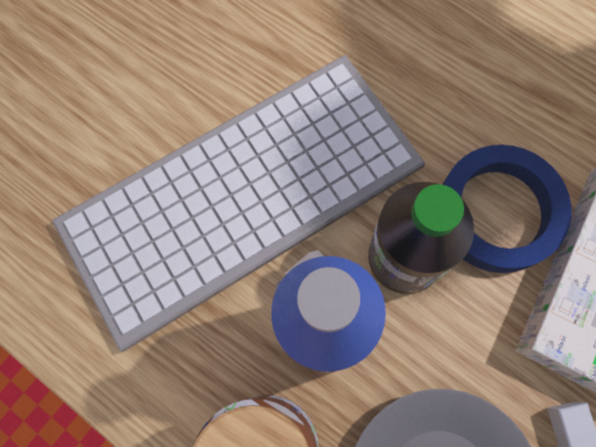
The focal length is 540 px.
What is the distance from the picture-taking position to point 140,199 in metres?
0.471

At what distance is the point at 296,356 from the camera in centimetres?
30.3

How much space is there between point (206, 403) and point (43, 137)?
285 millimetres

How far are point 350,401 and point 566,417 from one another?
164 mm

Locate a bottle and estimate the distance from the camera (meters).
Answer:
(419, 237), 0.340 meters

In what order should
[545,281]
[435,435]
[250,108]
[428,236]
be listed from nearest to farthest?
[428,236], [435,435], [545,281], [250,108]

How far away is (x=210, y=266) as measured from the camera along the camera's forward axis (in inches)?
17.71

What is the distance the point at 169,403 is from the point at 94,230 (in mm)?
158

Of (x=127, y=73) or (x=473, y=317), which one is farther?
(x=127, y=73)

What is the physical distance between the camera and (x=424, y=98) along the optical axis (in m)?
0.500

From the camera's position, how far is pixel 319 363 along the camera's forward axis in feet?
0.981

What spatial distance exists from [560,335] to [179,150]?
35.0 cm

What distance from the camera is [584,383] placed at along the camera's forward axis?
16.25 inches

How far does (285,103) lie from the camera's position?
487 mm

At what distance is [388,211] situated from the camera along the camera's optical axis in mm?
363

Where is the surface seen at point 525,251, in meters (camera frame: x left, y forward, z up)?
(-0.187, 0.432, -0.023)

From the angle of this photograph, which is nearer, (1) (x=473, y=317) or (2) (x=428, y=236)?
(2) (x=428, y=236)

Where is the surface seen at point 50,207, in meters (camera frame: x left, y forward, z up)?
(0.219, 0.489, 0.014)
